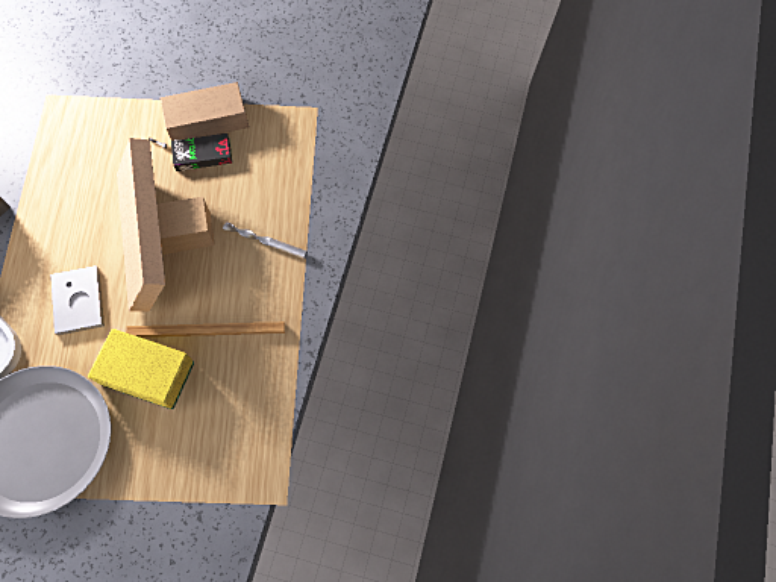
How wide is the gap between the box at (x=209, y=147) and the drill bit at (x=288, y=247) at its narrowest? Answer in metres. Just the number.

0.080

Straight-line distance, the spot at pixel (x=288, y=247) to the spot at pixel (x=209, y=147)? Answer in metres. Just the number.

0.163

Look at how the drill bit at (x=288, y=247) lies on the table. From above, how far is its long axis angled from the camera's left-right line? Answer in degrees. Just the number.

21

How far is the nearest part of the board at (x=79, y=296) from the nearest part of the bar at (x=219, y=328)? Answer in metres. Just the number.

0.027

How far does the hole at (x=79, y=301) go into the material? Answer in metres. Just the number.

0.003

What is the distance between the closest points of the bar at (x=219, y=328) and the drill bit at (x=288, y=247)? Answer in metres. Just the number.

0.079

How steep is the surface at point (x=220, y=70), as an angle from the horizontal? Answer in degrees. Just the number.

0

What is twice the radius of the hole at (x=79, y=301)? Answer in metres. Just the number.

0.023

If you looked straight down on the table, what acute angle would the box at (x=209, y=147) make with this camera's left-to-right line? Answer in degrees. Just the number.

11

